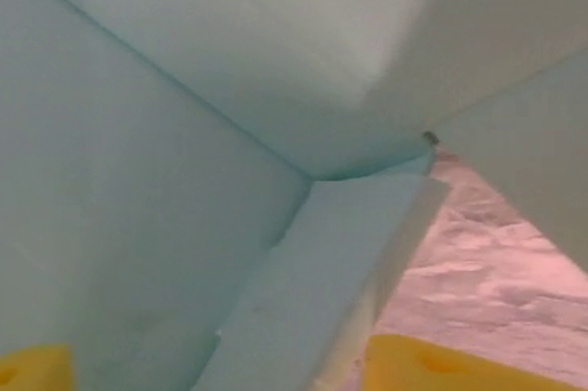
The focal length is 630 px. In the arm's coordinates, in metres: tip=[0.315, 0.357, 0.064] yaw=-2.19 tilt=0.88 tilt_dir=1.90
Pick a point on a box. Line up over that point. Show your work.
Box: pixel (16, 66)
Spot straight below the gripper: (363, 136)
Gap right in the picture ≈ -0.067 m
Gap up in the picture ≈ -0.008 m, after correcting for the viewing angle (in raw pixels, the point is above the landing spot)
Picture right, in the arm's axes = (cos(yaw), sin(yaw)) = (cos(-2.19), sin(-2.19)) = (-0.580, -0.814)
Picture up, in the arm's axes = (-sin(yaw), cos(yaw)) = (0.814, -0.580)
Move = gap right × picture right + gap up × picture up = -0.067 × (-0.580, -0.814) + (-0.008) × (0.814, -0.580) = (0.032, 0.059) m
New position = tip + move = (0.315, 0.357) + (0.032, 0.059) = (0.347, 0.416) m
Distance to move = √(0.032² + 0.059²) = 0.067 m
Lined up already (within 0.02 m)? 0.067 ≥ 0.02, so no
